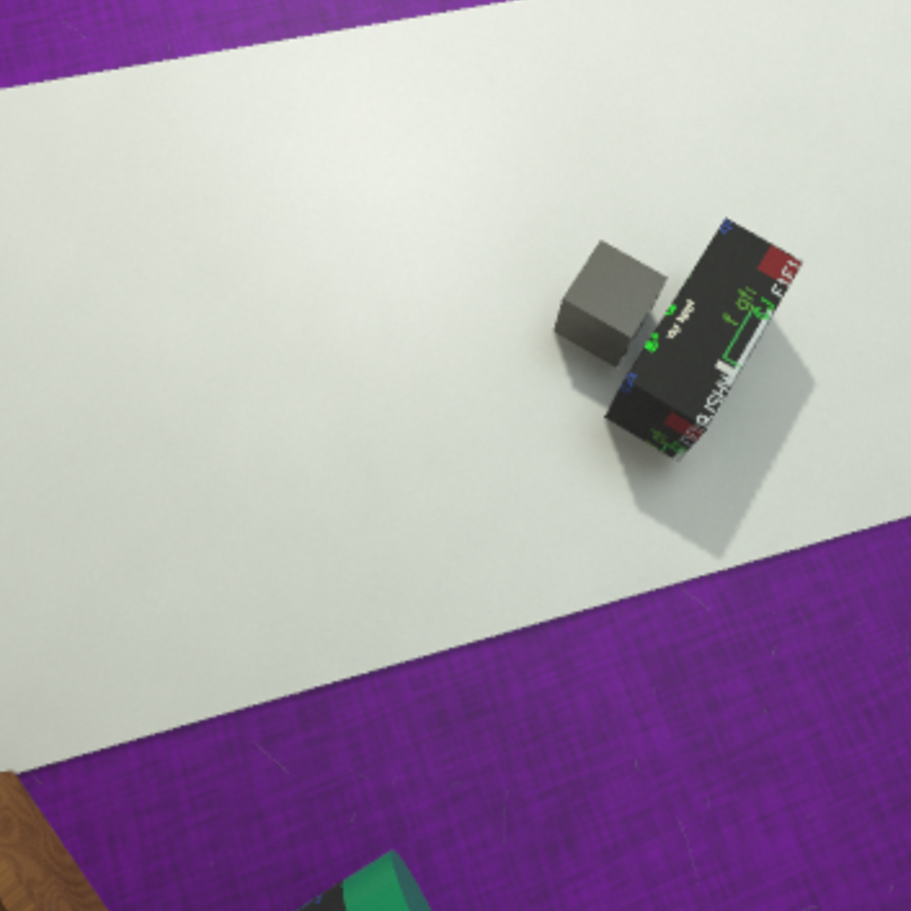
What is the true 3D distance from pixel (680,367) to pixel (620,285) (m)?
0.040
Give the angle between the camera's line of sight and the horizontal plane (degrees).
74
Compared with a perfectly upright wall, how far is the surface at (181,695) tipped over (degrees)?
90
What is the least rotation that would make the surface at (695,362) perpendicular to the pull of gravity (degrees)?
0
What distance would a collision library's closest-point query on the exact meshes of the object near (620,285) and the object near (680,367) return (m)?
0.006
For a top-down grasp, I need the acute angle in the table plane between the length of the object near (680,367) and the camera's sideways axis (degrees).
57
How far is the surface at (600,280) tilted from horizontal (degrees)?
0
